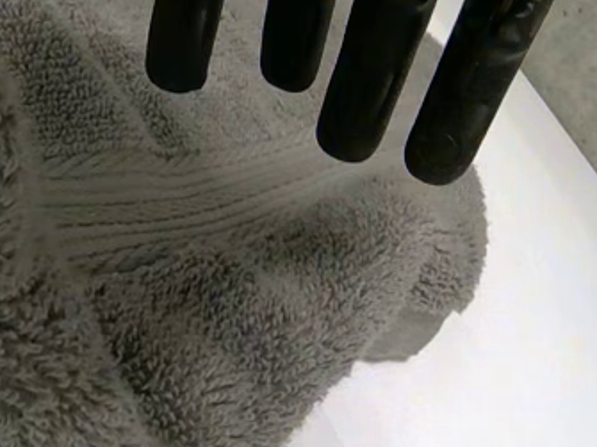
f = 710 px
(1) As seen in the photo, which lies farther from the camera: pixel 588,93 or pixel 594,282?
Solution: pixel 588,93
(2) As seen in the photo, which lies farther from the camera: pixel 59,109 or pixel 585,148?
Solution: pixel 585,148
(3) As seen in the photo, which lies farther from the camera: pixel 503,203 or pixel 588,65?
Solution: pixel 588,65
(4) Check: pixel 212,100 nearer than 500 mm to camera?
Solution: yes
(5) Let me check the distance from pixel 585,148 to pixel 588,93. A rough figure will do.
Solution: 48 mm
